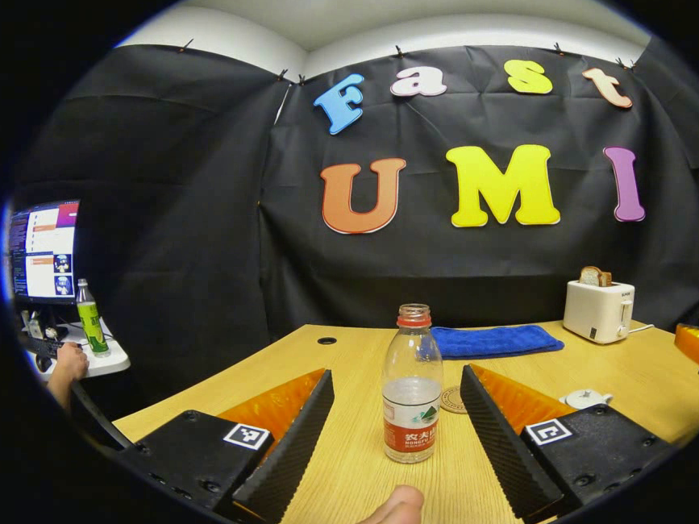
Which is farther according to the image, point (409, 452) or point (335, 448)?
point (335, 448)

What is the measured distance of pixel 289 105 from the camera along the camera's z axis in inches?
36.52

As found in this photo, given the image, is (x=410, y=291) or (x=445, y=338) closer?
(x=445, y=338)

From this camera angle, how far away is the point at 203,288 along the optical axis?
0.682 m

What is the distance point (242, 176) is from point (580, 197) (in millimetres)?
1109

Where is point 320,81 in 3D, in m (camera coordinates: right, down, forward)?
(-0.190, -0.945, 0.916)

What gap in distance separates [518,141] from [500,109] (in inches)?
6.58

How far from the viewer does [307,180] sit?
843 millimetres

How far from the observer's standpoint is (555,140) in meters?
0.545

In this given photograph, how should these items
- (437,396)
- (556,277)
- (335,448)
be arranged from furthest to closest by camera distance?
(556,277)
(335,448)
(437,396)

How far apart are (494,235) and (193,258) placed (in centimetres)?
87.2

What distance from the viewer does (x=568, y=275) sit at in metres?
0.545

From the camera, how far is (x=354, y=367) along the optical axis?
474 mm

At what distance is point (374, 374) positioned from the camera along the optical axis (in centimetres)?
43.6

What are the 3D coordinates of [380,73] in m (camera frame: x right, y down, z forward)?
(0.078, -0.901, 0.807)

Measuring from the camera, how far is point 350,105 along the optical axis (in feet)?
2.788

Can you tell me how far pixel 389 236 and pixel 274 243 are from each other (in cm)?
39.3

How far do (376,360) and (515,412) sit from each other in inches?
17.90

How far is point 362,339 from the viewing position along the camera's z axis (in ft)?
2.092

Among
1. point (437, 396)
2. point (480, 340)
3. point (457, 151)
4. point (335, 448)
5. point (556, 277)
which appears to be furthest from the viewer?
point (457, 151)

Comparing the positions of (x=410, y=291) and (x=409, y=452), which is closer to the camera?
(x=409, y=452)

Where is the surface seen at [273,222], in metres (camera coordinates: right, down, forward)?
(-0.263, -0.149, 0.848)

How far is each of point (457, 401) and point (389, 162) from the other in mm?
744
